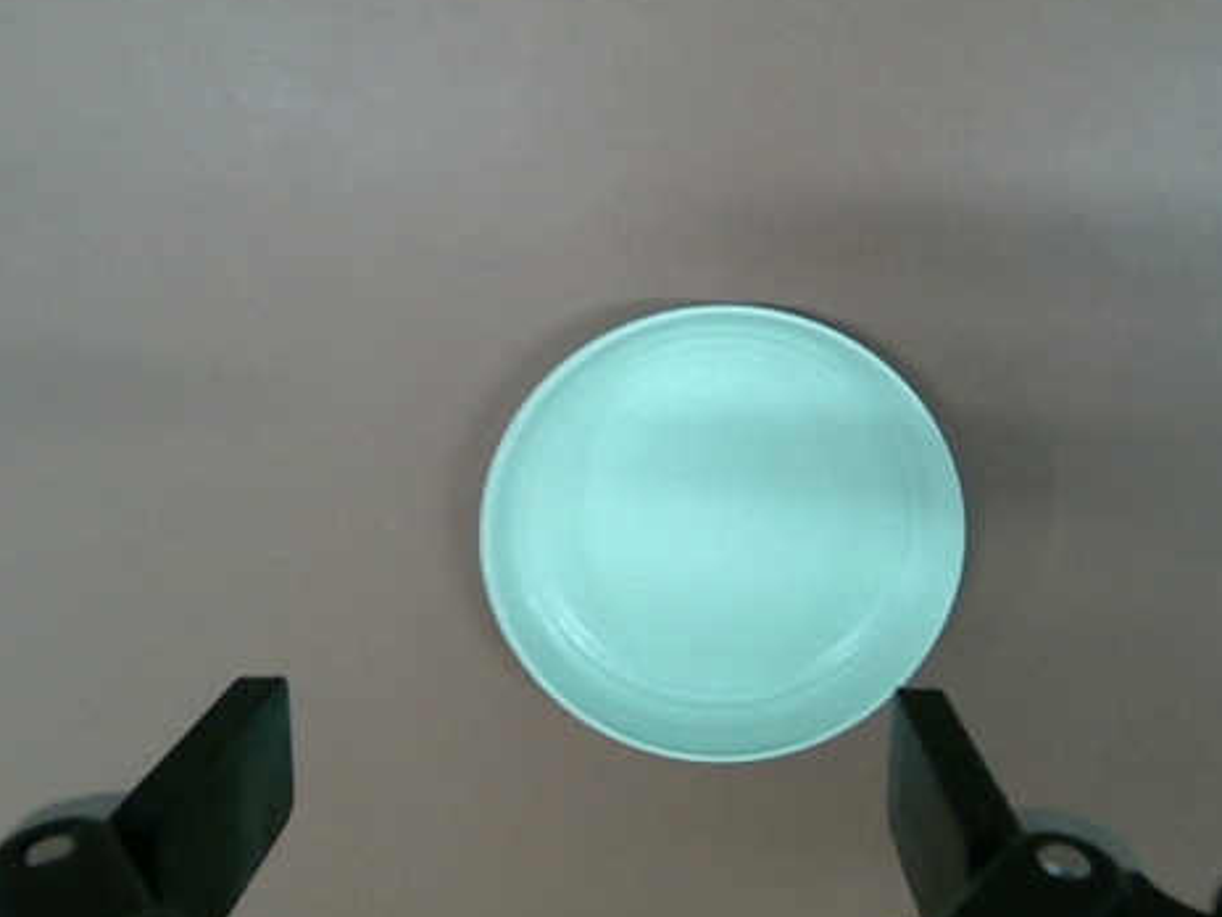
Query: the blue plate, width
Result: Something like 19.9 cm.
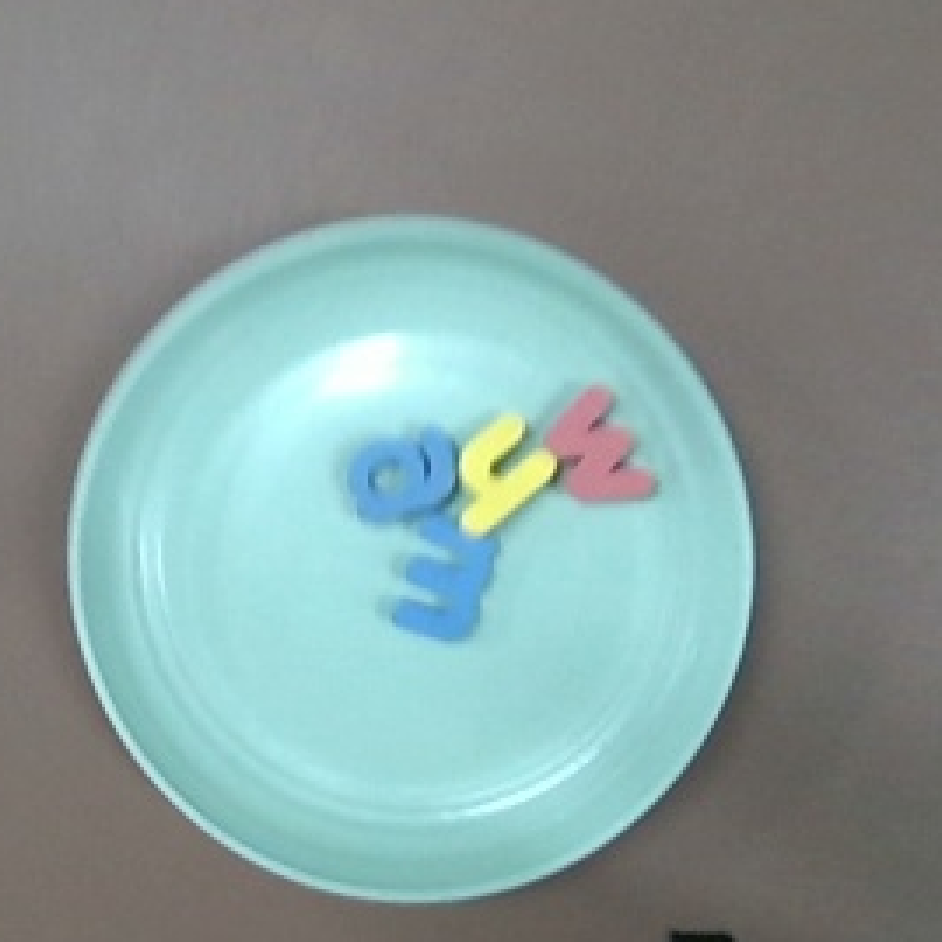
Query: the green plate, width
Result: Something like 19.8 cm.
